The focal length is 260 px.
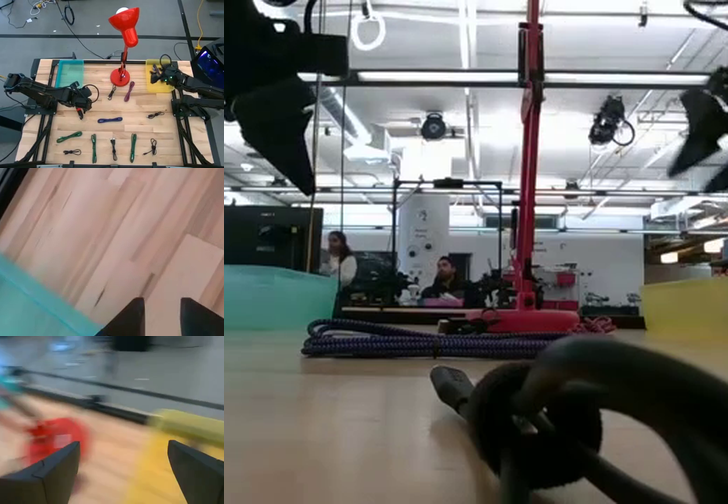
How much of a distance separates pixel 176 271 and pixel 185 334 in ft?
0.518

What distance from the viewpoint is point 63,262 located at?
315mm

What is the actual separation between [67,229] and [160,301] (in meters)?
0.148

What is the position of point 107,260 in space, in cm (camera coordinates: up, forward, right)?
(-0.9, 28.7, -0.5)

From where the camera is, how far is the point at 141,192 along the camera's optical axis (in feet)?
0.946

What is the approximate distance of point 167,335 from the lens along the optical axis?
9.22 inches

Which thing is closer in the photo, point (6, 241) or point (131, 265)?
point (131, 265)

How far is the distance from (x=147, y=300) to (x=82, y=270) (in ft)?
0.284

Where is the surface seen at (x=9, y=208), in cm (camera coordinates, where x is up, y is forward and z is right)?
(6.0, 38.6, -14.2)

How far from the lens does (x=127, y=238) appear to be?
0.282m

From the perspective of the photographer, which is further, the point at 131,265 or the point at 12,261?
the point at 12,261

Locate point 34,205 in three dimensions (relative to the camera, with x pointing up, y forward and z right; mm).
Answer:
(61, 364, -102)

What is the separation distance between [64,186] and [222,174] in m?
0.194

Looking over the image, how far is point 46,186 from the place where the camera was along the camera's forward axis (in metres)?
0.362

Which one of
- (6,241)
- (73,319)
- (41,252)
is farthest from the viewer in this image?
(6,241)

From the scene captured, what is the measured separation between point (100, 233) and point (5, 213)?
0.165 m

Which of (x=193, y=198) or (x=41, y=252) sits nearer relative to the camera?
(x=193, y=198)

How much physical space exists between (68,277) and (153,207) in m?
0.124

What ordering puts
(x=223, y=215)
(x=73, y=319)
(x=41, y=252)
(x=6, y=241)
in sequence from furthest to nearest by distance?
(x=6, y=241) → (x=41, y=252) → (x=73, y=319) → (x=223, y=215)

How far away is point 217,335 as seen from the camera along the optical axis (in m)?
0.068

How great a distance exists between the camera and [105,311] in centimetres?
27.2

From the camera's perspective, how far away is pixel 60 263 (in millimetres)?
317

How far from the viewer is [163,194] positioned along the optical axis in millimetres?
275
